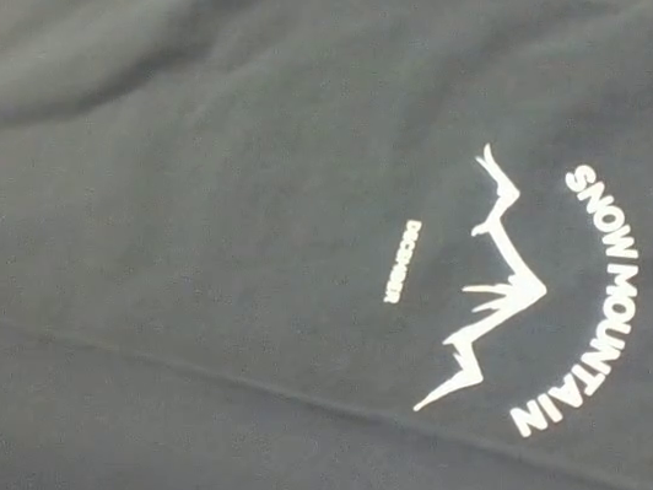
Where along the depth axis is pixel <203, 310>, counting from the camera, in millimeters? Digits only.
335
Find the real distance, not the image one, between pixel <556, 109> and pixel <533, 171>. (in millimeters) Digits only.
22
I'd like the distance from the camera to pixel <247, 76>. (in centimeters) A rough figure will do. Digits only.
37
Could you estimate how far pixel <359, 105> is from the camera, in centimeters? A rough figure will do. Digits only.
36
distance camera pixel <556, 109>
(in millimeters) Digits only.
354
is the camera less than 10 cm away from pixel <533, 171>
No
